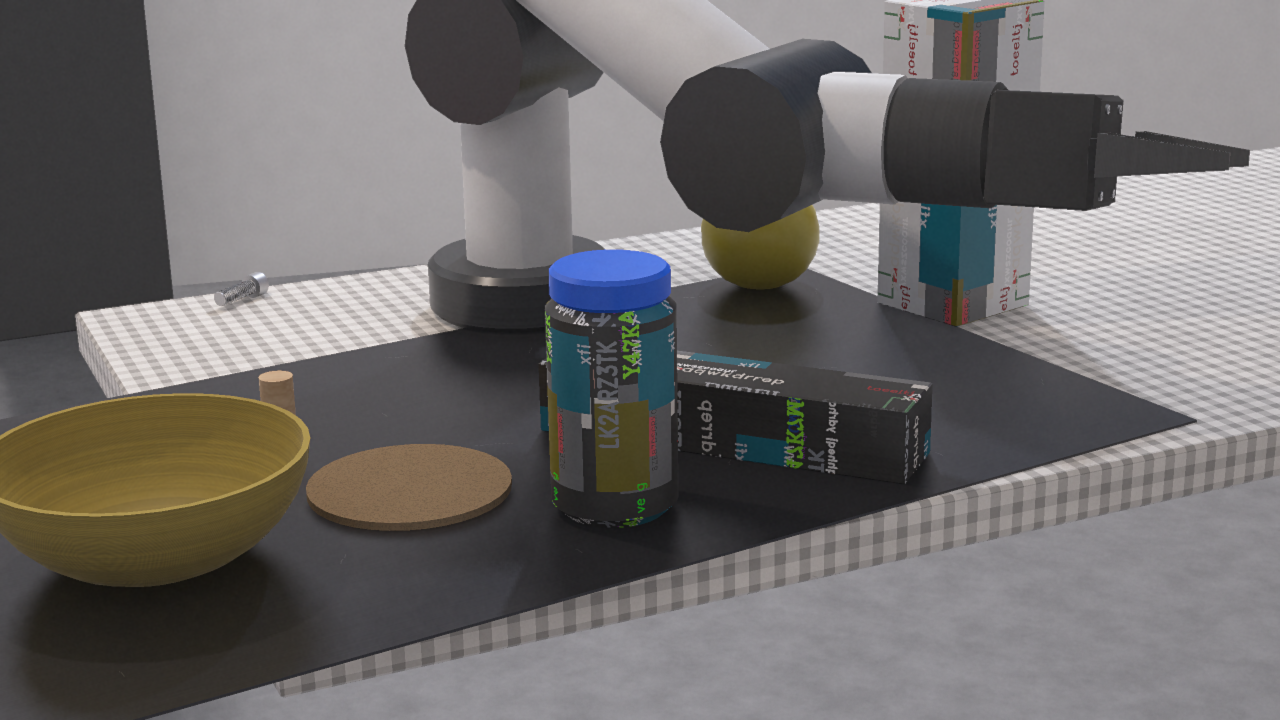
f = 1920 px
Operator: Say how far the bowl @ (149, 474) is from the bolt @ (244, 289).
Robot: 342 mm
Operator: Find the depth of the jar @ (612, 387).
Robot: 875 mm
Operator: Is the box @ (797, 416) nearer to the camera than the bolt @ (244, 289), or the other way round?
Robot: the box
Operator: Guess how far the bowl @ (149, 474) is from the lens.
Robot: 928 mm
